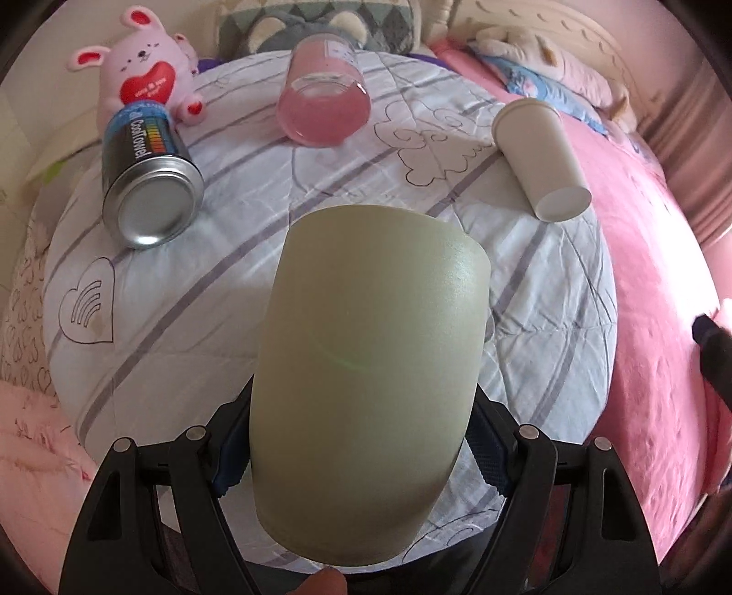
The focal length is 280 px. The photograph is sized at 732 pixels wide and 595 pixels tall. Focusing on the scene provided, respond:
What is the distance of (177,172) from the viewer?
112 millimetres

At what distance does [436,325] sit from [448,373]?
1.4cm

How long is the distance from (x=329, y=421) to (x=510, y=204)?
20.1cm

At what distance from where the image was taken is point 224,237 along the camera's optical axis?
0.147m

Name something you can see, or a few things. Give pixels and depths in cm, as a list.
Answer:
- striped quilt [540, 283]: 15.7 cm
- green cup [366, 390]: 6.2 cm

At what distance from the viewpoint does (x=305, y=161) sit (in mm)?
179

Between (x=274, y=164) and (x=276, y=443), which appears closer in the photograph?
(x=276, y=443)

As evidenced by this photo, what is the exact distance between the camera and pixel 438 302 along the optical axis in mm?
69

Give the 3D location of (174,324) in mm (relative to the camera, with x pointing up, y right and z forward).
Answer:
(-13, -96, 123)

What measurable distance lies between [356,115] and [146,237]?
0.159m

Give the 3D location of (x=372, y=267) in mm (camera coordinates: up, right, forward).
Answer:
(8, 3, 68)

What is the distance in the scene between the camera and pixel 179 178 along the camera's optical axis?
4.51 inches

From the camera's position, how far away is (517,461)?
0.062m

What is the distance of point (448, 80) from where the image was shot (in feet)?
0.909

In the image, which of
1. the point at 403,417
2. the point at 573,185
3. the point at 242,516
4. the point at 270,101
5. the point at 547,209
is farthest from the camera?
the point at 270,101

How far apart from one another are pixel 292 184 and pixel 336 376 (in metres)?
0.145

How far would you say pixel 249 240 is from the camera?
0.148m
